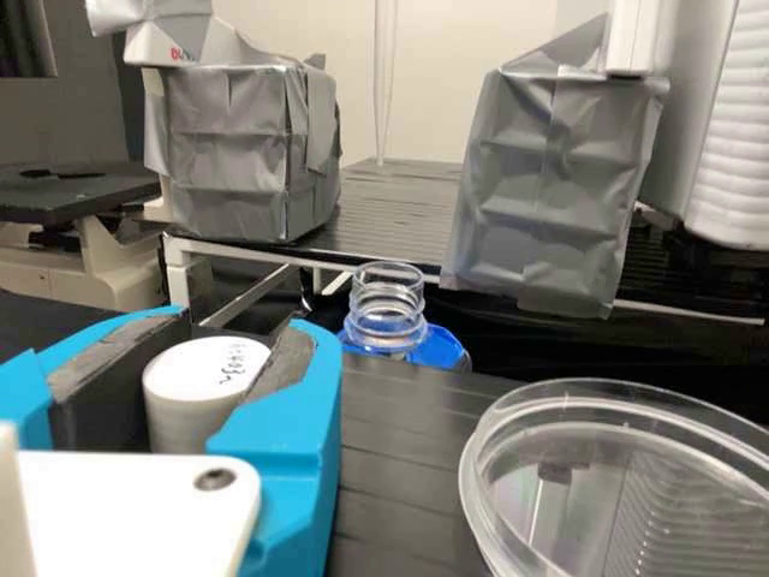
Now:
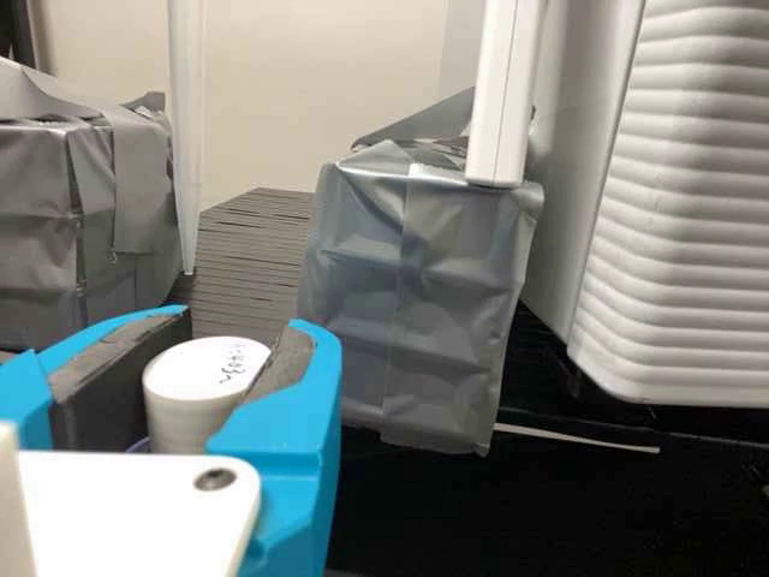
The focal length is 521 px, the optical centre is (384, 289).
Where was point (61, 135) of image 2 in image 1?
[283, 70]
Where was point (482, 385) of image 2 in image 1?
[609, 251]
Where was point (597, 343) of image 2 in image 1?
[712, 205]
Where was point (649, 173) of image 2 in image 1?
[760, 56]
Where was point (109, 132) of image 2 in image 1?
[305, 74]
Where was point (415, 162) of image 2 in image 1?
[562, 65]
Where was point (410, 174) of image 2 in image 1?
[558, 74]
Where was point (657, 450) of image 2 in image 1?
[762, 321]
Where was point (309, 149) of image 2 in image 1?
[416, 122]
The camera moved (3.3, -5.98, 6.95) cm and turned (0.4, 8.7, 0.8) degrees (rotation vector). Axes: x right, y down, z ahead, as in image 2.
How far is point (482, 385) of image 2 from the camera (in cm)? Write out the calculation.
Same point in image 1: (609, 251)
Lens distortion: small
With the camera's turn undone = (609, 251) rotated by (-0.4, -8.7, -0.8) degrees = (520, 254)
Shift in y = 254 - 385 = -131 px
Pixels from centre = 254 - 289 = -35 px
Depth = (focal length × move down - pixels from centre × move ahead) / shift = (521 × (-5.98) - (-35) × 6.95) / (-131) = (-3115.58 - (-243.25)) / (-131) = -2872.33 / (-131) = 21.9 cm
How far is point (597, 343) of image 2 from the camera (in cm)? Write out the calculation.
Same point in image 1: (712, 205)
Lens distortion: small
With the camera's turn undone = (712, 205) rotated by (-0.4, -8.7, -0.8) degrees = (609, 211)
Shift in y = 211 - 343 = -132 px
Pixels from centre = 211 - 289 = -78 px
Depth = (focal length × move down - pixels from centre × move ahead) / shift = (521 × (-5.98) - (-78) × 6.95) / (-132) = (-3115.58 - (-542.1)) / (-132) = -2573.48 / (-132) = 19.5 cm
